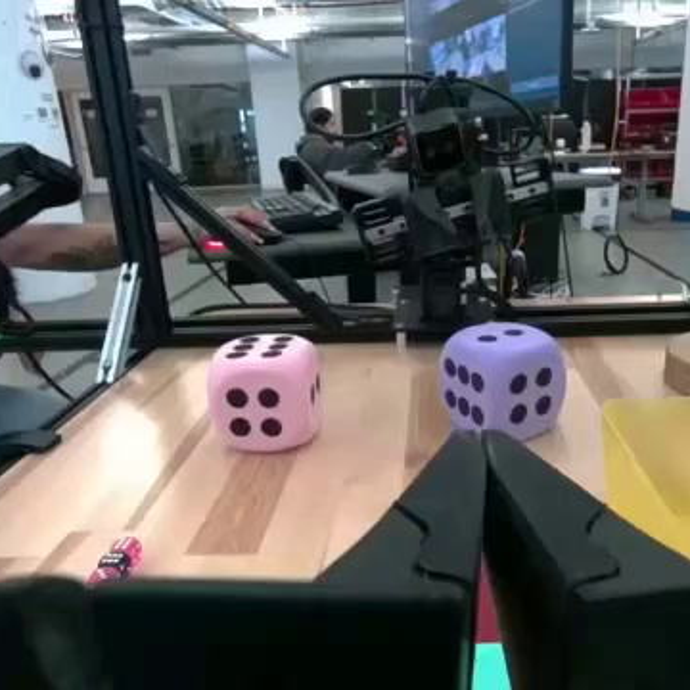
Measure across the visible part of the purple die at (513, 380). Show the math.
True size ≈ 10.5 cm
Edges: (441, 367), (565, 390)
Apparent size = √((565 - 441)² + (390 - 367)²) = 126 px
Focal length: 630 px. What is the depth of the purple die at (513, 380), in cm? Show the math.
Distance = focal length · true size / apparent size = 630 · 10.5 / 126 = 52.5 cm
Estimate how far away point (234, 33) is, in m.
4.387
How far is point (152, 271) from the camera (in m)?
0.746
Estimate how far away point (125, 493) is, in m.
0.458
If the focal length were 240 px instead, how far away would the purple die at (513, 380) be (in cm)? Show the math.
Distance = focal length · true size / apparent size = 240 · 10.5 / 126 = 20.0 cm
